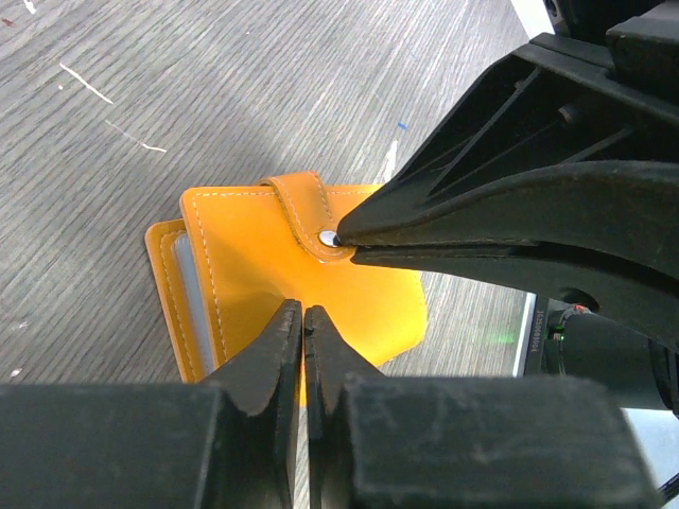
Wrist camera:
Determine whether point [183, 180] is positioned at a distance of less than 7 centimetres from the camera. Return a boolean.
False
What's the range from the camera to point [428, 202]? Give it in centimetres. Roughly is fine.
14
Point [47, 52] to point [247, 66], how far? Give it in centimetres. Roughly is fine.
8
